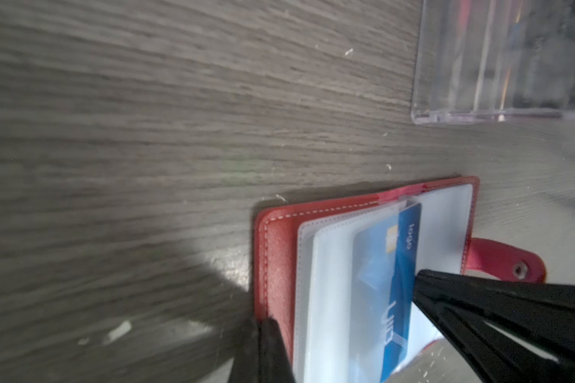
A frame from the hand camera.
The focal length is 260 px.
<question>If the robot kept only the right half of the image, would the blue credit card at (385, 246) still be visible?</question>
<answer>yes</answer>
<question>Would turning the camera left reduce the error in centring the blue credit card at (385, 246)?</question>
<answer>no</answer>
